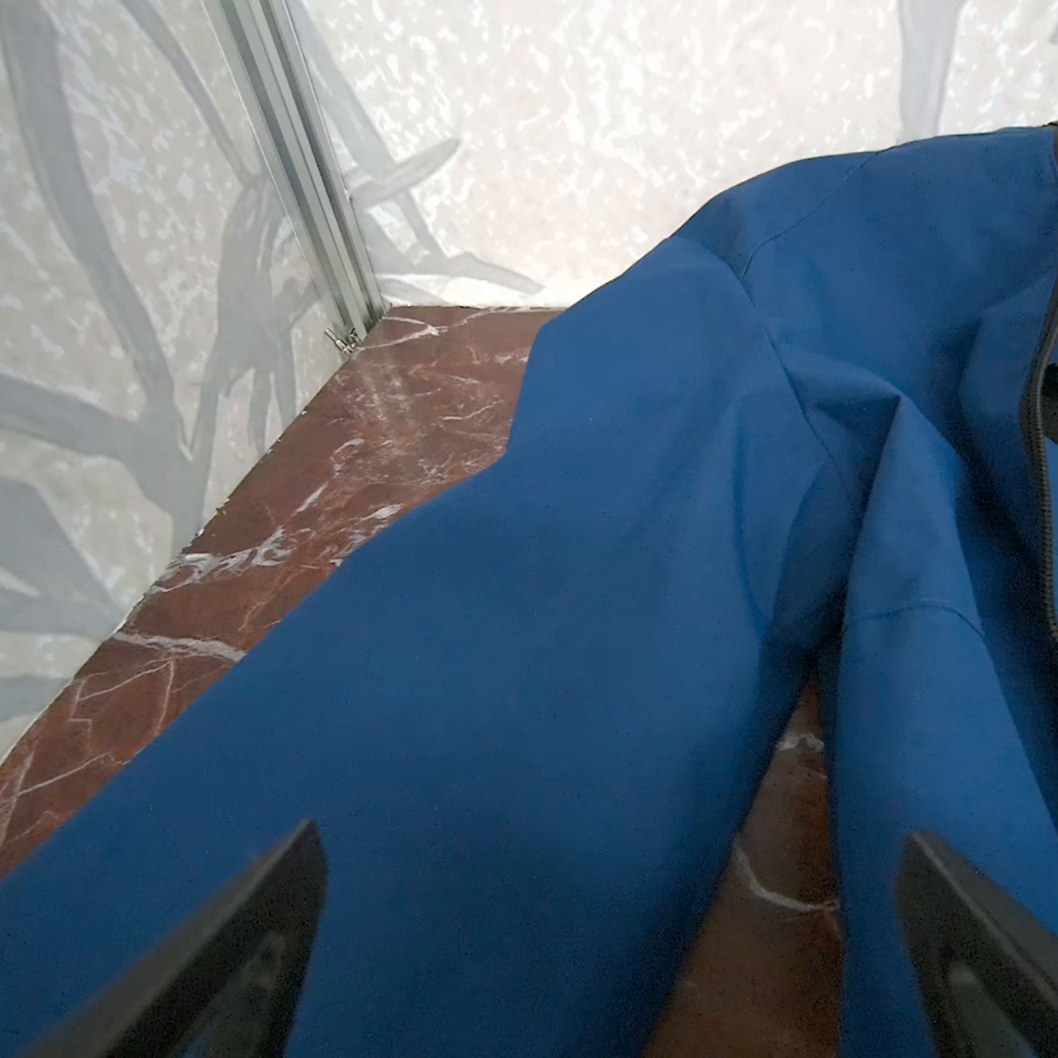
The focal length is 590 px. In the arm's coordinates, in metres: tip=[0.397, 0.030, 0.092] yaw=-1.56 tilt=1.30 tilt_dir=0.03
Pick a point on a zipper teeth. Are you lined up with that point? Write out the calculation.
Zipper teeth: at (1044, 487)
Going straight down, the gripper lands at: (628, 987)
Error right in the picture ≈ 0.128 m
Error up in the picture ≈ 0.099 m
Picture right, in the arm's axes = (cos(yaw), sin(yaw)) = (cos(-1.56), sin(-1.56)) = (0.011, -1.000)
Picture up, in the arm's axes = (-sin(yaw), cos(yaw)) = (1.000, 0.011)
Move = error right × picture right + error up × picture up = 0.128 × (0.011, -1.000) + 0.099 × (1.000, 0.011) = (0.100, -0.127) m
New position = tip + move = (0.397, 0.030) + (0.100, -0.127) = (0.497, -0.097) m
Length of the move = √(0.100² + (-0.127)²) = 0.162 m
Lined up (within 0.02 m)? 0.162 ≥ 0.02, so no
